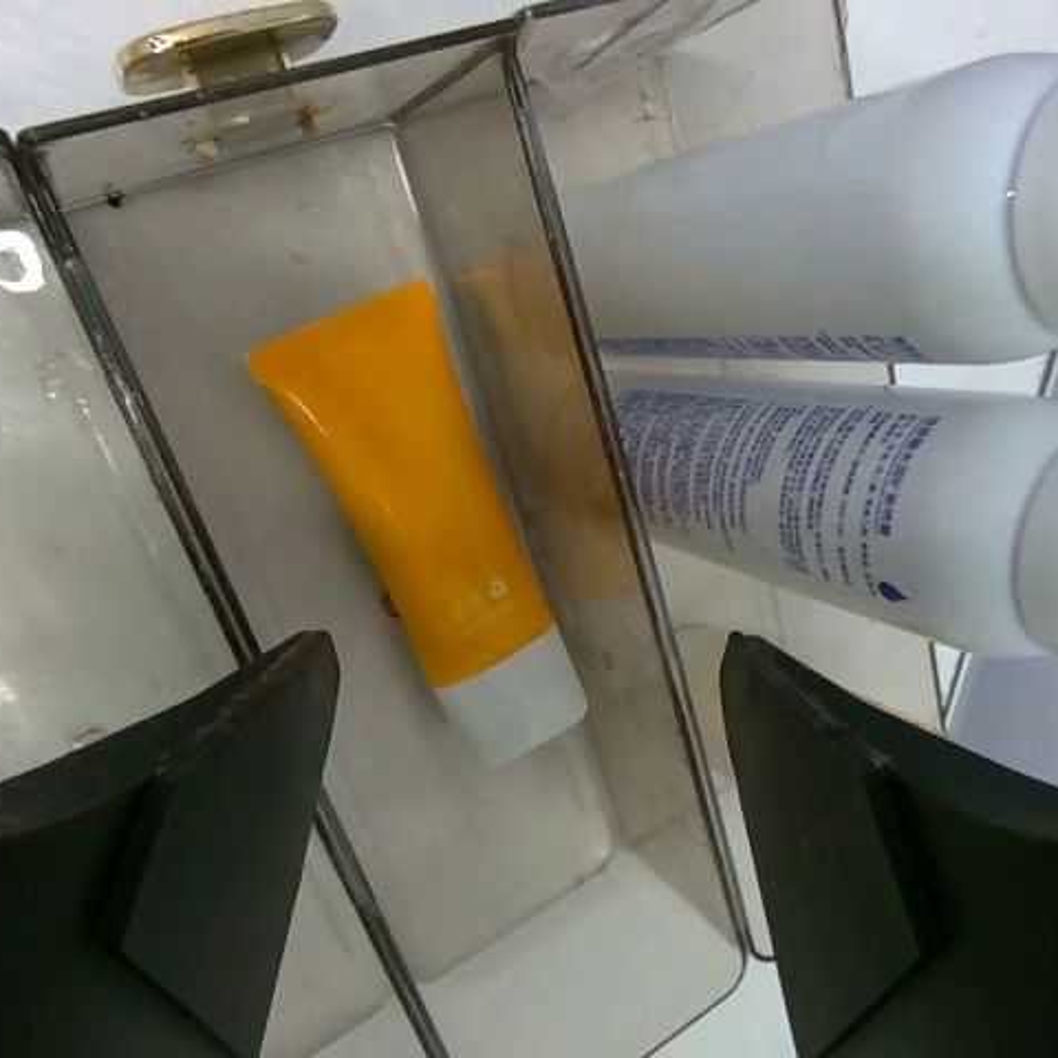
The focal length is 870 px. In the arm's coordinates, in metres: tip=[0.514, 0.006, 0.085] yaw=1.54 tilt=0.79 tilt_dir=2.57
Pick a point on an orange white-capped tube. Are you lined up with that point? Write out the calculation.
Orange white-capped tube: pixel (417, 525)
Going straight down, the gripper lands at: (409, 573)
Gap right in the image ≈ 0.003 m
Gap up in the image ≈ 0.011 m
Image right, in the arm's axes = (cos(yaw), sin(yaw)) = (cos(1.54), sin(1.54)) = (0.031, 1.000)
Image up, in the arm's axes = (-sin(yaw), cos(yaw)) = (-1.000, 0.031)
Move = gap right × image right + gap up × image up = 0.003 × (0.031, 1.000) + 0.011 × (-1.000, 0.031) = (-0.011, 0.003) m
New position = tip + move = (0.514, 0.006) + (-0.011, 0.003) = (0.503, 0.009) m
Distance to move = √((-0.011)² + 0.003²) = 0.011 m
Lined up (within 0.02 m)? 0.011 < 0.02, so yes
